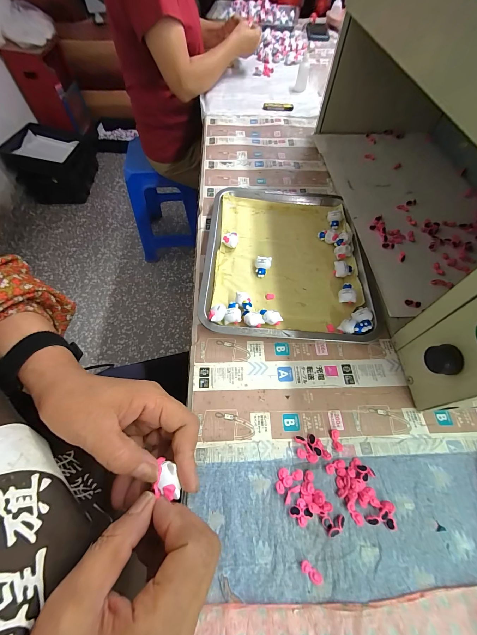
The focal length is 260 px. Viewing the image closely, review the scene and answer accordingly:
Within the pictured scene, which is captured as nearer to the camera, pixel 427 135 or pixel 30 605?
pixel 30 605

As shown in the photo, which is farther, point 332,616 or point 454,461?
point 454,461

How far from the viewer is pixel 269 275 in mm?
428

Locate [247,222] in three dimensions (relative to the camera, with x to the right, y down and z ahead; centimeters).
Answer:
(1.7, -17.9, 48.8)

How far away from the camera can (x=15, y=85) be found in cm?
154.8

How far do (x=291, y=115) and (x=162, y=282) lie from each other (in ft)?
2.941

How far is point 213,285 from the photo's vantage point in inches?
15.65

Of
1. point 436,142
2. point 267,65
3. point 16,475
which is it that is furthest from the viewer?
point 267,65

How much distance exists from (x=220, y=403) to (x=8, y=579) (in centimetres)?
21.0

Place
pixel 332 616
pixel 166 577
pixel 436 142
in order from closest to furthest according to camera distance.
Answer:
pixel 166 577, pixel 332 616, pixel 436 142

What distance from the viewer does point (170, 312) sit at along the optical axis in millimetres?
1235

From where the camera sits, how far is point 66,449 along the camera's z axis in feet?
0.836

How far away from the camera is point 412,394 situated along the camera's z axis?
0.334m

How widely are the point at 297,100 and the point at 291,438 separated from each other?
949mm

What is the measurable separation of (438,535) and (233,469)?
0.715ft

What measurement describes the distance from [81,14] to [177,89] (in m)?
1.932

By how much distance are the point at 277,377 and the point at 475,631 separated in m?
0.281

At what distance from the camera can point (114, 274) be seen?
53.29 inches

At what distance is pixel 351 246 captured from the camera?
0.447 meters

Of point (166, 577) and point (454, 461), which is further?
point (454, 461)

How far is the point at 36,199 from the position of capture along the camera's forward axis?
1.590m

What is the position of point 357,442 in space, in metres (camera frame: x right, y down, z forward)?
(0.142, 0.149, 0.309)

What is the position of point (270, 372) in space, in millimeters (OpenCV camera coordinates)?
(42, 73, 347)
